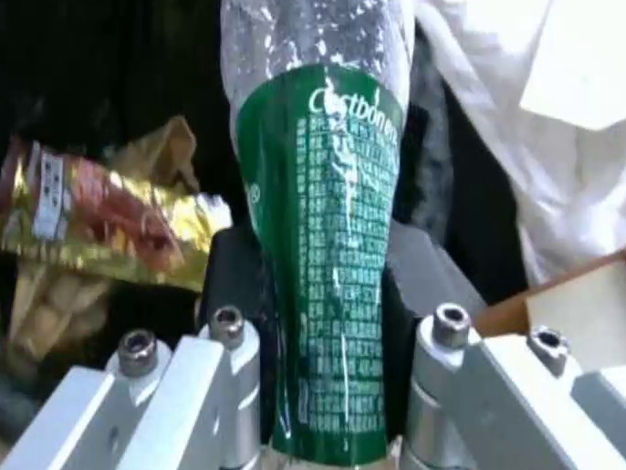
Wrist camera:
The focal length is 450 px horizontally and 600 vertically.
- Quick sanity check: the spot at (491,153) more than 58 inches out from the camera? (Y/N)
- N.
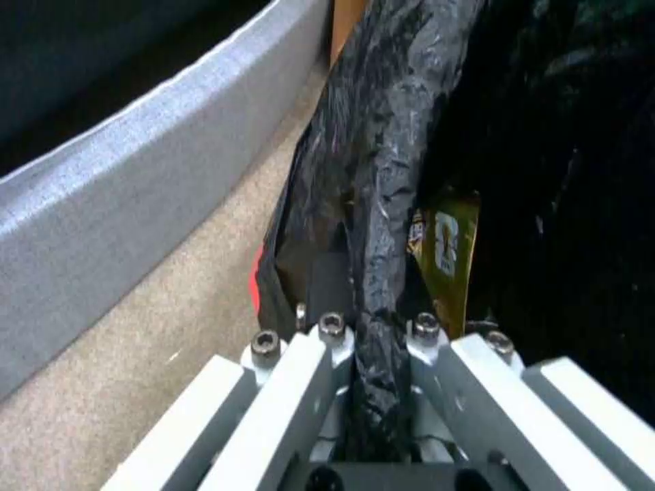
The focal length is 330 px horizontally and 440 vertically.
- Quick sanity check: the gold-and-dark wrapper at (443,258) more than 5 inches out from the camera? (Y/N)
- Y.
